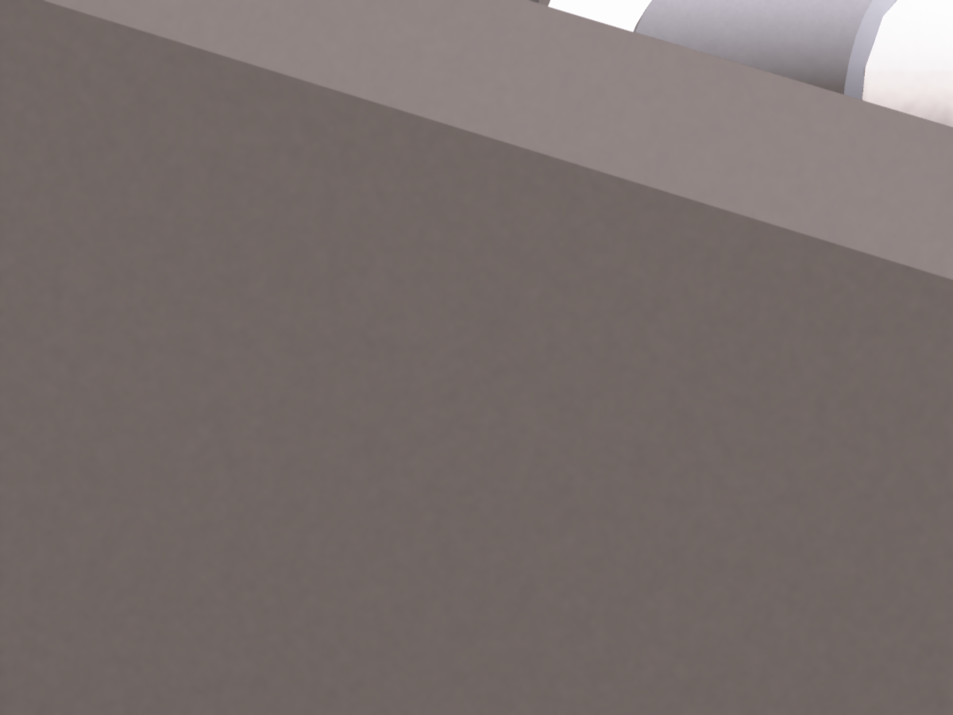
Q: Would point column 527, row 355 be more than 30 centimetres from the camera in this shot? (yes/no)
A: yes
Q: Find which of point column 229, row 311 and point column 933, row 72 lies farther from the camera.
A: point column 933, row 72
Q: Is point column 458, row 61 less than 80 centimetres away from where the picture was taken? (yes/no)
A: yes
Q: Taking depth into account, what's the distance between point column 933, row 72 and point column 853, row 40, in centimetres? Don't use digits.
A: two centimetres
